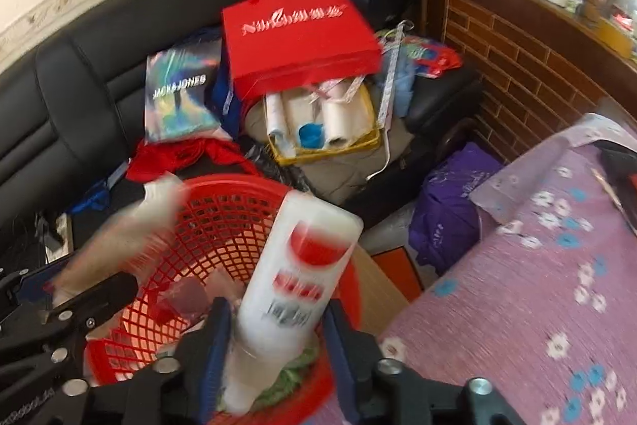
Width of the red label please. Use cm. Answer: Around 1.1cm across.
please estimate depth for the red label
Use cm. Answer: Approximately 9.9cm.
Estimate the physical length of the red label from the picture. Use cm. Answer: It measures roughly 1.8cm.
